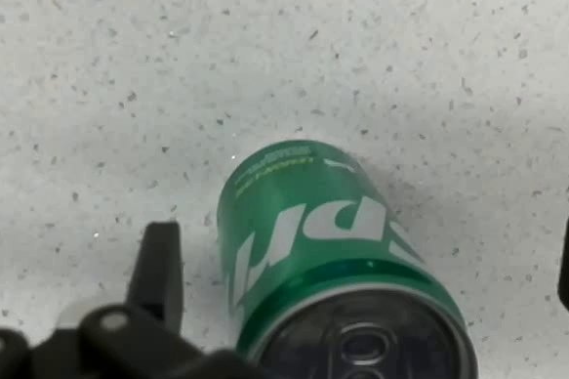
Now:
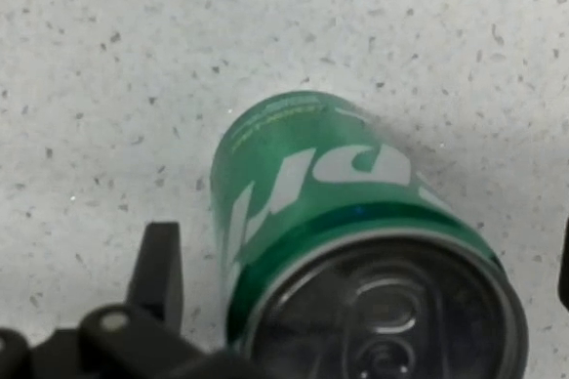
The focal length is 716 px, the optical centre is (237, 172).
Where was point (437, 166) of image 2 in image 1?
[417, 200]
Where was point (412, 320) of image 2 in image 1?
[382, 355]
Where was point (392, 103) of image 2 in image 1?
[376, 146]
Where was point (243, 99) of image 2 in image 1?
[244, 147]
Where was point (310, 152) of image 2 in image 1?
[301, 208]
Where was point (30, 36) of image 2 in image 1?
[58, 98]
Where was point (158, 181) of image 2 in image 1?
[171, 218]
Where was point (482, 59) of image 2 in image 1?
[454, 107]
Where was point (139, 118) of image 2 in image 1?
[153, 165]
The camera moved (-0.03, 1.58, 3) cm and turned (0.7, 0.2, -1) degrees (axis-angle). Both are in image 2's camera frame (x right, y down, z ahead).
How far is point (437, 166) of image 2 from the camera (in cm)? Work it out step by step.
Match in image 1: (417, 200)
Lens distortion: small
Without the rotation = (417, 200) rotated by (-0.7, -0.2, 1) degrees = (414, 212)
Shift in y = 212 - 166 = 46 px
Pixels from centre = 212 - 172 = 40 px
Depth = (focal length * move down - pixels from centre * move ahead) / shift = (716 * 1.58 - 40 * 3) / 46 = (1131.28 - 120) / 46 = 1011.28 / 46 = 22.0 cm
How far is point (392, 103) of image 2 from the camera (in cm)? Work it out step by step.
Match in image 1: (376, 146)
Lens distortion: small
Without the rotation = (376, 146) rotated by (-0.7, -0.2, 1) degrees = (374, 157)
Shift in y = 157 - 103 = 54 px
Pixels from centre = 157 - 172 = -15 px
Depth = (focal length * move down - pixels from centre * move ahead) / shift = (716 * 1.58 - (-15) * 3) / 54 = (1131.28 - (-45)) / 54 = 1176.28 / 54 = 21.8 cm
